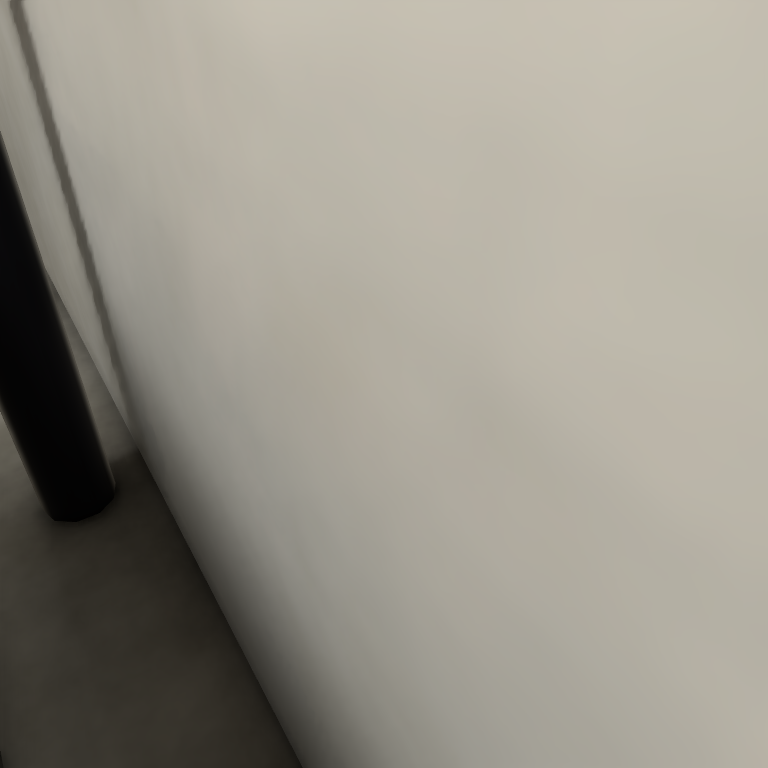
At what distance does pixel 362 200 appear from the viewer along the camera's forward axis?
0.20m

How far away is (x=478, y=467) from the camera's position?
19.4 centimetres

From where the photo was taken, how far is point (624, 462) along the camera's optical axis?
142 mm

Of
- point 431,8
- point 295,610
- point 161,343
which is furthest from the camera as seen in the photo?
point 161,343

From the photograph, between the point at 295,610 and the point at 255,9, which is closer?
the point at 255,9

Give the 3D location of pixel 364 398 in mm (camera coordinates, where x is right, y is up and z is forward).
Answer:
(-7, -5, 247)

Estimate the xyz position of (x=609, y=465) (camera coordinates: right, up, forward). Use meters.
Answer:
(0.050, -0.018, 0.147)

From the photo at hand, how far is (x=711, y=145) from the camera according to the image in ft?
0.34

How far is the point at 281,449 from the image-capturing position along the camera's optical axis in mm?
361

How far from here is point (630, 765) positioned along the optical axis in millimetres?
177

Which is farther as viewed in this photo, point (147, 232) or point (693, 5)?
point (147, 232)

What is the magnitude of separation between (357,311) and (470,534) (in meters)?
0.08

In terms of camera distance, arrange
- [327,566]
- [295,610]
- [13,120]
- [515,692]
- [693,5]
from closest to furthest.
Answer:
1. [693,5]
2. [515,692]
3. [327,566]
4. [295,610]
5. [13,120]

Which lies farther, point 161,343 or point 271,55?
point 161,343

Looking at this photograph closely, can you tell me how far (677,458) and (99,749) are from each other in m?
0.74

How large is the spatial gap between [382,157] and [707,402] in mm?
110

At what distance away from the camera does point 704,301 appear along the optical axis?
0.11 meters

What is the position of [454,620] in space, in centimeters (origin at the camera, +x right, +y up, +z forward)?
(2.6, -8.7, 24.2)

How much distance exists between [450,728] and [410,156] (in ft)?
0.77

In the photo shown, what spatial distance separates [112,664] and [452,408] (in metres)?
0.71

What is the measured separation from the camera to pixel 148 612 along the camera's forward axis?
2.626ft

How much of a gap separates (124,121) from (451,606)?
0.36 meters

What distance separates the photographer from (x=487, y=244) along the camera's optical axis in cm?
15.8
